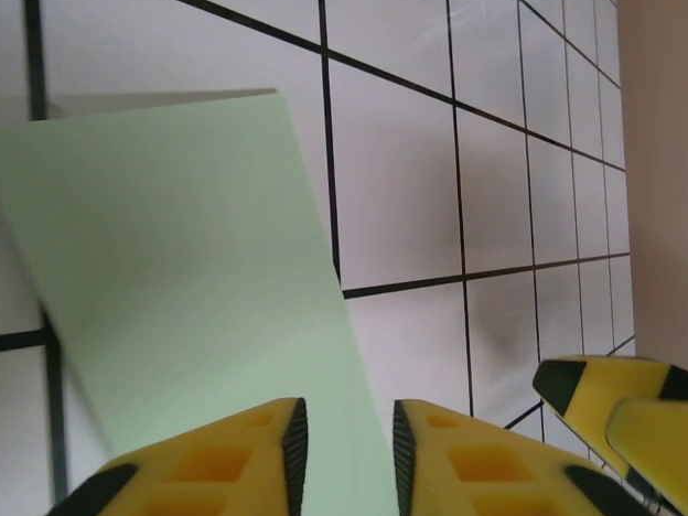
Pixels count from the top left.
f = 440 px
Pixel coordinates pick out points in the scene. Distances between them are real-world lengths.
The distance of the spot at pixel 562,395 from the spot at pixel 126,254 is about 19.9 cm.
The distance of the spot at pixel 645,398 from the spot at pixel 50,457 is about 23.6 cm.
The distance of the spot at pixel 525,23 from the spot at pixel 247,58 is about 26.9 cm.
The spot at pixel 126,254 lies at roughly 12.1 cm from the camera.
The depth of the spot at pixel 562,395 is 20.8 cm.
